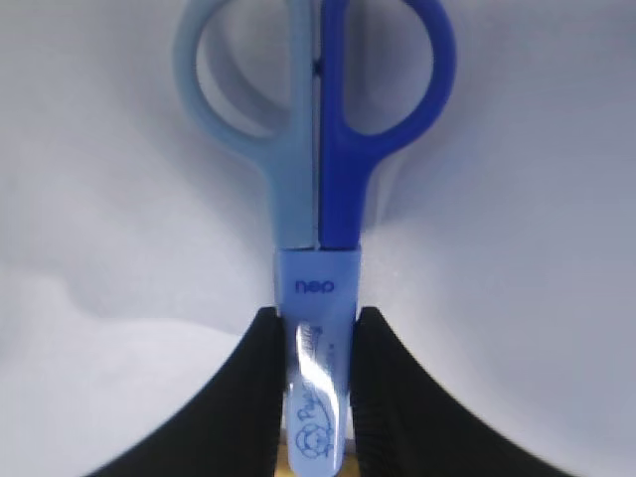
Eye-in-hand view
Pick the nearer of the point at (320, 86) and the point at (148, 446). Format: JSON Answer: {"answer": "point at (148, 446)"}
What's the straight distance from the point at (104, 185) over to the point at (148, 446) in cm? Format: JSON Answer: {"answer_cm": 6.3}
Estimate depth: the point at (104, 185). Answer in cm. Format: JSON Answer: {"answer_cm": 10.9}
What's the depth of the point at (285, 284) in this frame in cm? Format: JSON Answer: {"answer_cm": 10.4}
